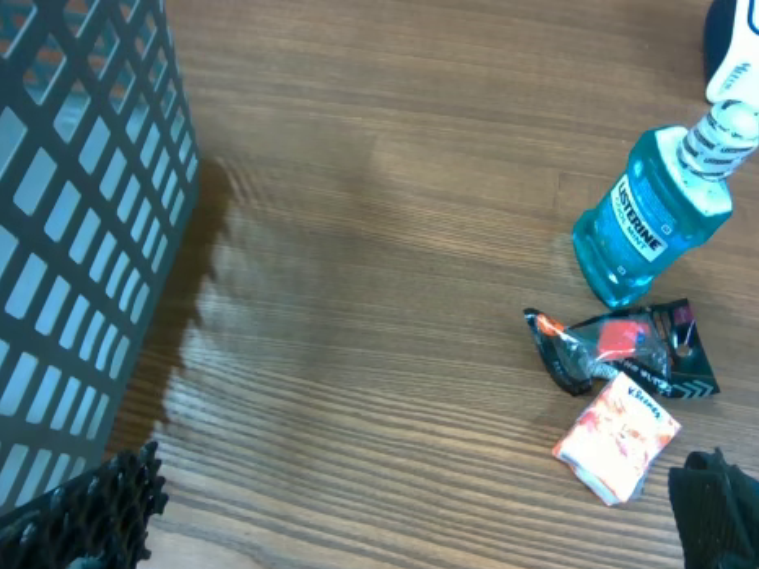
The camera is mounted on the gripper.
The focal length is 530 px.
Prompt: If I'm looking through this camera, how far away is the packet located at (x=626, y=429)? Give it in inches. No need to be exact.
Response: 14in.

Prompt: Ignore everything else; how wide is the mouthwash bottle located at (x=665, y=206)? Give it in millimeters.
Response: Best guess: 70mm.

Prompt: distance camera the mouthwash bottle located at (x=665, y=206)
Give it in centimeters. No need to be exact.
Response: 32cm from the camera.

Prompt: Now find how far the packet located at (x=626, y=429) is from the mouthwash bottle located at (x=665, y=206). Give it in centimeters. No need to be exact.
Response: roughly 15cm

